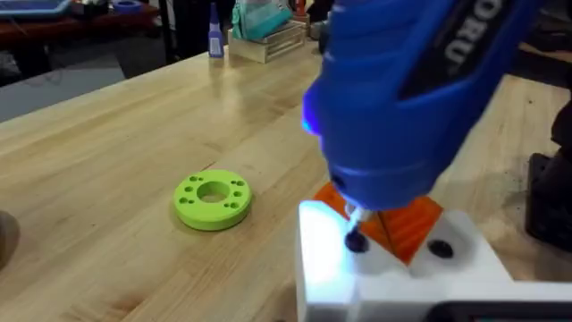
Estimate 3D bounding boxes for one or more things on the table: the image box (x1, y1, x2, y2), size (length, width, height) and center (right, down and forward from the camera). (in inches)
green plastic disc: [173, 170, 252, 231], [3.3, 3.2, 0.9], [-3.4, 1.9, 15.1] in

